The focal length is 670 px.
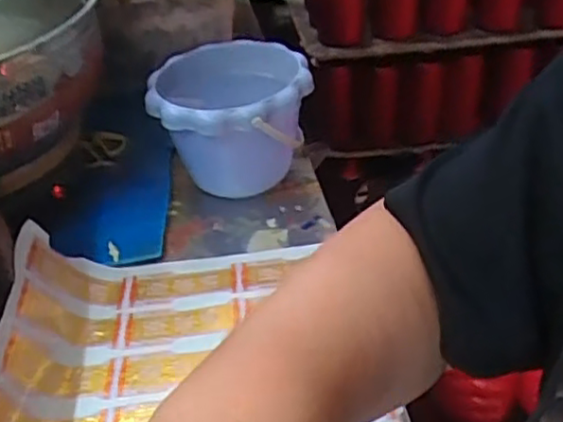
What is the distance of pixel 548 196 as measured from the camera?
0.29m

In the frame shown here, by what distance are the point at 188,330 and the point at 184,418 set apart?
322 mm

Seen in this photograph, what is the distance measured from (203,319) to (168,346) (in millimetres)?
38

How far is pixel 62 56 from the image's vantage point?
1.728 ft

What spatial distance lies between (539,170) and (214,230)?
0.39 meters

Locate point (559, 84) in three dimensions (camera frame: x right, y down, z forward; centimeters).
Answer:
(11.4, -5.2, 27.9)

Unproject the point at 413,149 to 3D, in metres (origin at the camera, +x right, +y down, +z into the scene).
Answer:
(0.277, -0.131, 1.420)

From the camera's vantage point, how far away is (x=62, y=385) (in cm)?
49.1

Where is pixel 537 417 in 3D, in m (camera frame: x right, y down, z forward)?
(0.112, 0.090, 0.297)

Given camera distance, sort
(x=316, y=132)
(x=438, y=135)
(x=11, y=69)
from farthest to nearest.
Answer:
1. (x=438, y=135)
2. (x=316, y=132)
3. (x=11, y=69)

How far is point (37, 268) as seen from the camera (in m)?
0.52

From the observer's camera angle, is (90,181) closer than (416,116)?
Yes

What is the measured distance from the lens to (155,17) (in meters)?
0.81

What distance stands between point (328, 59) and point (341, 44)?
48 mm

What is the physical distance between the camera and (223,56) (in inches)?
27.37

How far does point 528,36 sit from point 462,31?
122 mm

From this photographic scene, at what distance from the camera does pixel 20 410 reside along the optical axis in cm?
45.6

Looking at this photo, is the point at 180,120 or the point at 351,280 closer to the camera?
the point at 351,280

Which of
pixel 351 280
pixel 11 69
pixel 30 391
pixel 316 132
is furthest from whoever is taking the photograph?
pixel 316 132

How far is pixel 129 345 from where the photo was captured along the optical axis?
521 millimetres

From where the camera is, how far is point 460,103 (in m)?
1.41

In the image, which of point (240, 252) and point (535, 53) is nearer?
point (240, 252)

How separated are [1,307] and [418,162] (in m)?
1.11
